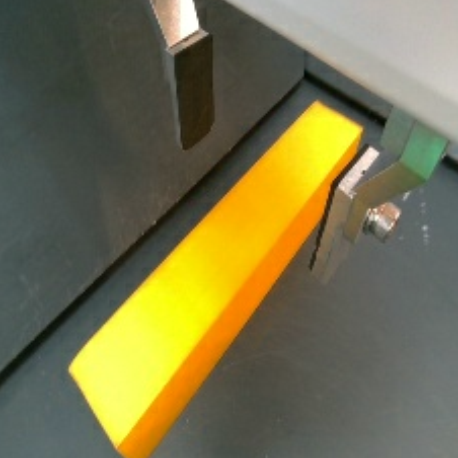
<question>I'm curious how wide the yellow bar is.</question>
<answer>It's about 2.1 inches across.</answer>
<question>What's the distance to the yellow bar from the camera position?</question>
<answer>Approximately 5.3 inches.</answer>
